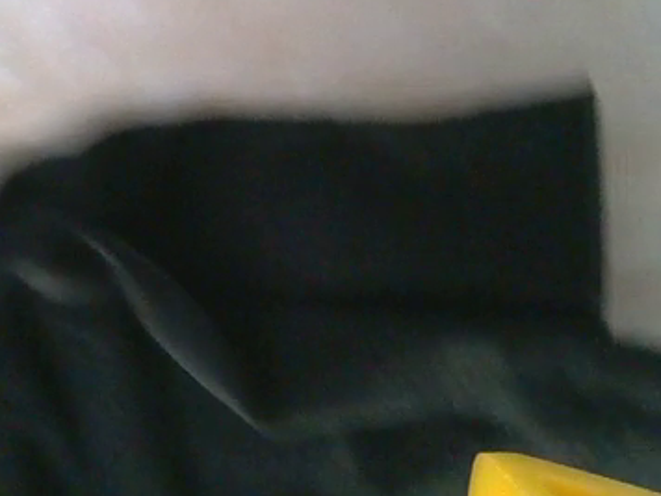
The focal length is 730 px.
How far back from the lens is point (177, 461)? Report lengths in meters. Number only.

0.170

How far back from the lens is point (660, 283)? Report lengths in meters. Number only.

0.160

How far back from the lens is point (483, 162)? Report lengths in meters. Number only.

0.158

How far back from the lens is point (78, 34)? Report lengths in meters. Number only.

0.172

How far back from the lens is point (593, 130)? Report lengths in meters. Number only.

0.156

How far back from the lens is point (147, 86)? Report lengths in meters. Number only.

0.171

